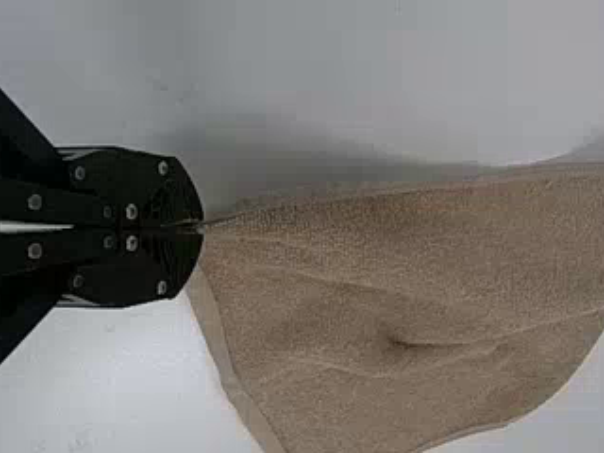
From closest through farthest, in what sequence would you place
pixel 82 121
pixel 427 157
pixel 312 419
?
pixel 82 121 → pixel 427 157 → pixel 312 419

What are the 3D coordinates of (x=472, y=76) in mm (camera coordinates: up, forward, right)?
(90, 235, 102)

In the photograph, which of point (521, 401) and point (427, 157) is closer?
point (427, 157)

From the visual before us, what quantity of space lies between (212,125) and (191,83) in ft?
0.075

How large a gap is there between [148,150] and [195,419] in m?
0.200

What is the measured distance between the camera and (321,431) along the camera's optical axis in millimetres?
329

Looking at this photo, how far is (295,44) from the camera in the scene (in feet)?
0.702

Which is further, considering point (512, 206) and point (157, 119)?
point (512, 206)

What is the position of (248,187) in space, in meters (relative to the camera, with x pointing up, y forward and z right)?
(0.023, 0.243, -0.031)

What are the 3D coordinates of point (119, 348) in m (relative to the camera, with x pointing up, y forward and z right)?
(-0.077, 0.271, -0.115)

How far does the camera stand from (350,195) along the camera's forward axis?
0.248 meters

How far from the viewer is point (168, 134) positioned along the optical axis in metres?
0.224

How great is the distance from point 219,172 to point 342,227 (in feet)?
0.257

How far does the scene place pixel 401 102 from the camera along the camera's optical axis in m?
0.235

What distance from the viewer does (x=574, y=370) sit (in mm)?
344

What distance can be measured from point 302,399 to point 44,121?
0.793ft

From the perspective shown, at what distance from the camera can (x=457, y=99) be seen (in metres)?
0.240

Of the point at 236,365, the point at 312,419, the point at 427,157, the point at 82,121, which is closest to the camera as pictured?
the point at 82,121

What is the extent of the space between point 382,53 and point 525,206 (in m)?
0.145

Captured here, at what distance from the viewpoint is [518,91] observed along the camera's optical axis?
243 mm

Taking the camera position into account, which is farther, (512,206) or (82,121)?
(512,206)

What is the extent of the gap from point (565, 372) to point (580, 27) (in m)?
0.282

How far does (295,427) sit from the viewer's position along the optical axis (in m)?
0.323
